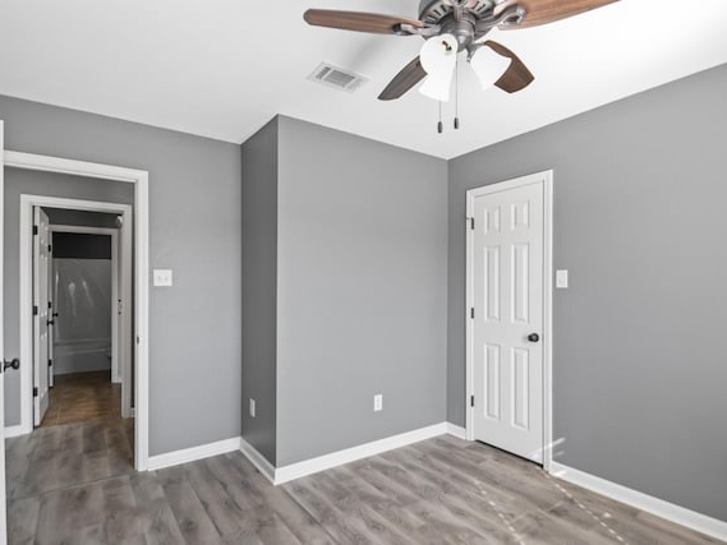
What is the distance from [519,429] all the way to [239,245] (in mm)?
2652

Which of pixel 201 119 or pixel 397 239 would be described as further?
pixel 397 239

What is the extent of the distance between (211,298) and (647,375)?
306 centimetres

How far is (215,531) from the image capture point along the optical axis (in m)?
2.32

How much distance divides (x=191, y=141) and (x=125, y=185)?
1.05 metres

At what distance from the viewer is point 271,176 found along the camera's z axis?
9.94 ft

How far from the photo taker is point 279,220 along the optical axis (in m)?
2.94

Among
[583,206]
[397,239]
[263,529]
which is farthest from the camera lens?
[397,239]

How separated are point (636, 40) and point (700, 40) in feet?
1.02

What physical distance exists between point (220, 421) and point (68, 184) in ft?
8.17

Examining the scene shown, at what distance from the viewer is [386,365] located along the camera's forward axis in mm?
3489

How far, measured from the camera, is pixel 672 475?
2407 millimetres

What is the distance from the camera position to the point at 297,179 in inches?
119

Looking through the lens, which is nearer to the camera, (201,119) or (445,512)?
(445,512)

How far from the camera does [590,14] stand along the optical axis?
6.08 ft

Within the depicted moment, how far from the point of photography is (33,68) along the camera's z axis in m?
2.31

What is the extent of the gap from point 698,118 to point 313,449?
3.19 metres

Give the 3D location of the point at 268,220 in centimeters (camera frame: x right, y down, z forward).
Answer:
(-69, -38, 306)

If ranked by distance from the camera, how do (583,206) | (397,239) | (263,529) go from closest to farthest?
(263,529), (583,206), (397,239)

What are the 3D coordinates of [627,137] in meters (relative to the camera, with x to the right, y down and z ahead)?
(1.67, -0.85, 2.65)

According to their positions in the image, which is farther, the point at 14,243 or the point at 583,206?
the point at 14,243

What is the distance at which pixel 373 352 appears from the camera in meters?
3.41

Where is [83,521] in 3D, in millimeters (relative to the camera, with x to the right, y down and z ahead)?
(-1592, 1418, 2390)
